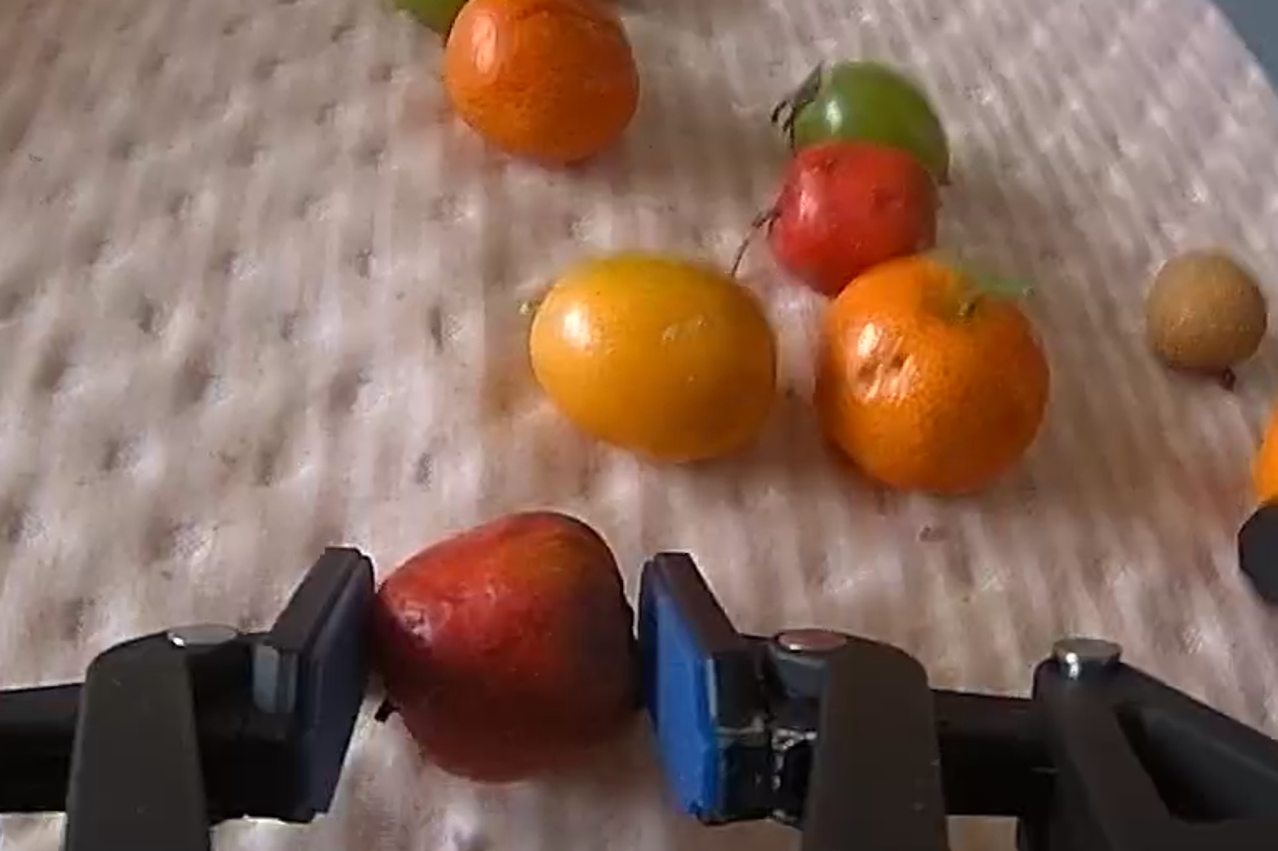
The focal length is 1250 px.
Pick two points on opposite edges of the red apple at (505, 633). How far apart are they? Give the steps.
True size ≈ 3.1 cm
Edge pixels: (486, 523), (530, 778)
Size in the image = sqrt((530 - 486)^2 + (778 - 523)^2) = 259 px
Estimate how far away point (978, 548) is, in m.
0.190
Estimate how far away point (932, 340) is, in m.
0.184
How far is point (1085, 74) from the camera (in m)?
0.298
